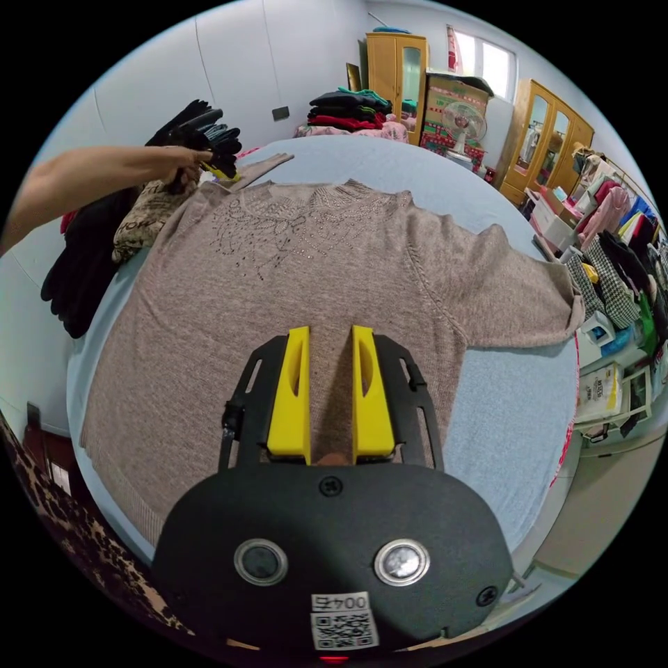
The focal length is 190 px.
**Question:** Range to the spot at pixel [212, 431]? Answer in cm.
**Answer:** Roughly 13.2 centimetres from the viewpoint.

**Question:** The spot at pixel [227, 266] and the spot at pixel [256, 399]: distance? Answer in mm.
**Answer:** ~190 millimetres

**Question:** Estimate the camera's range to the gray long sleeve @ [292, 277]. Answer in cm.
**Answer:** Looks like 18.1 centimetres.

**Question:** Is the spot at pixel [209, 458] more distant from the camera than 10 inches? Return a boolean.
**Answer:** False

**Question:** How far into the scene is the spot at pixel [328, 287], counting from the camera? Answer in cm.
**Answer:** The camera is 17.2 centimetres from the spot at pixel [328, 287].

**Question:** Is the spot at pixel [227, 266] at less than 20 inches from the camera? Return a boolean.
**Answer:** True

